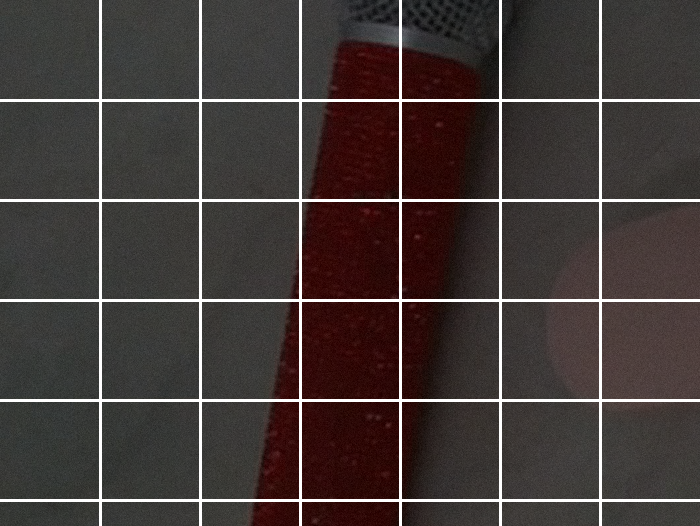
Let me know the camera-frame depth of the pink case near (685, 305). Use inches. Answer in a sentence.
The camera is 8.0 inches from the pink case near (685, 305).

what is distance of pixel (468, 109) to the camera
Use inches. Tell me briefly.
Approximately 10.7 inches.

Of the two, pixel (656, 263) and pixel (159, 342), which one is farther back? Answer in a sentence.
Pixel (159, 342) is further away.

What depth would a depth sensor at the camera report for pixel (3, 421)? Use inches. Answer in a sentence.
Its depth is about 19.7 inches.

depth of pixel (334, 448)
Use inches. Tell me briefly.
Maybe 10.6 inches.

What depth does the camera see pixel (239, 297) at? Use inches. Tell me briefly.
About 14.6 inches.

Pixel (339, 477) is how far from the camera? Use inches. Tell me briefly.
Close to 10.6 inches.

